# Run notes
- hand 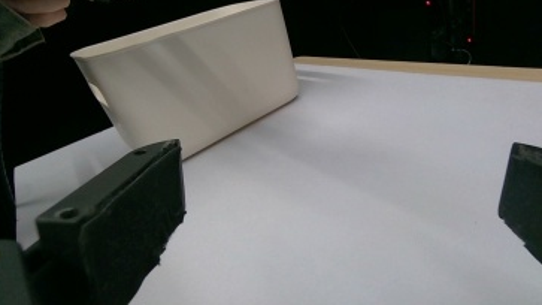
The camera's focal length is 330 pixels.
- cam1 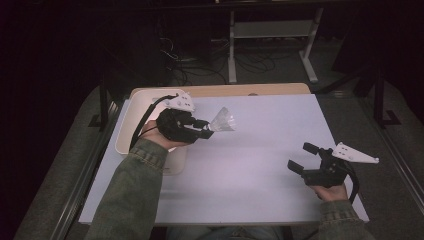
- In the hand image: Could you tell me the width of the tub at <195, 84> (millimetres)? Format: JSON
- {"answer_mm": 244}
